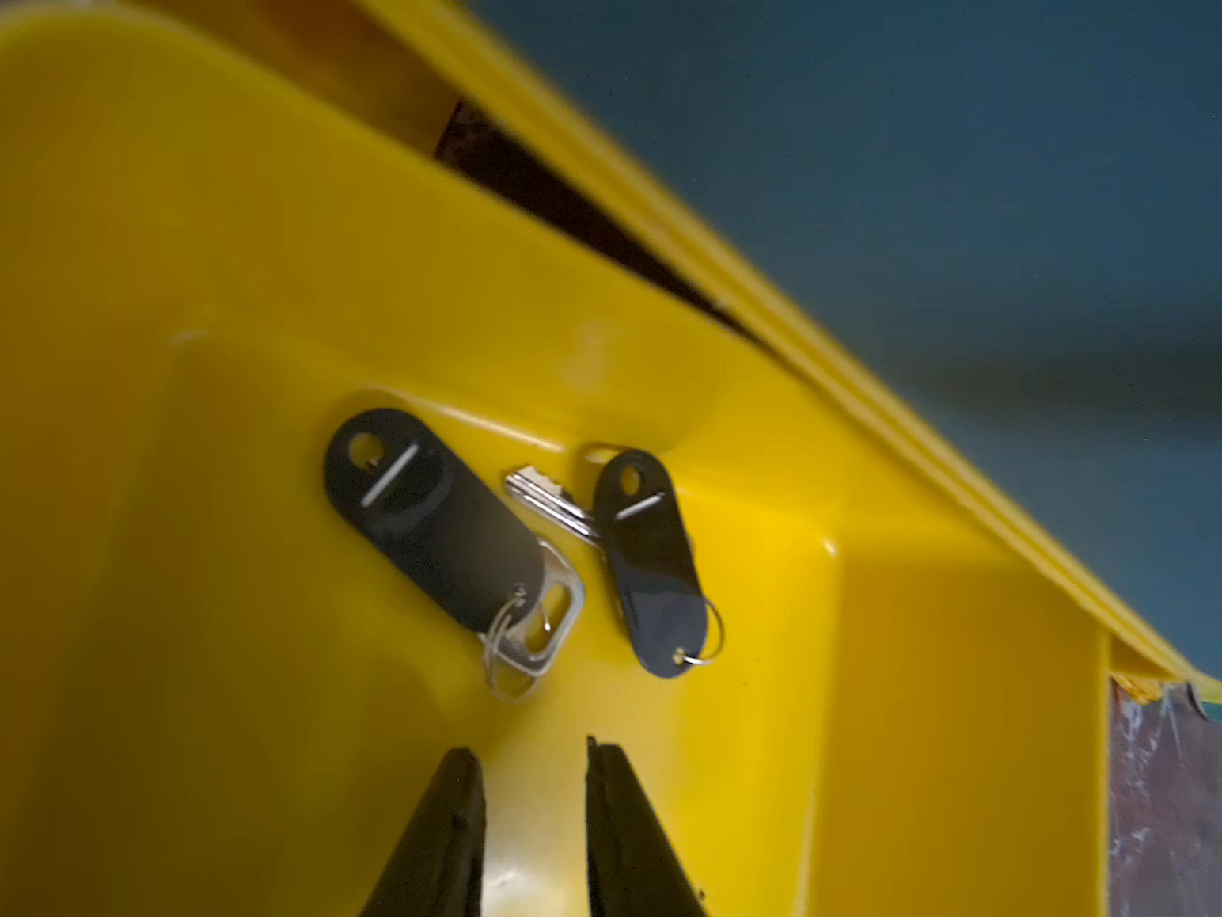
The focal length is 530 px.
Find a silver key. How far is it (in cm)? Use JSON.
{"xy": [534, 489], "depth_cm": 11.9}
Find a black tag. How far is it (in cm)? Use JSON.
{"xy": [403, 489], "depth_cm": 10.4}
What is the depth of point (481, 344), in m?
0.09
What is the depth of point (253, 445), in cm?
9.6
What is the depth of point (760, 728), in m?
0.14
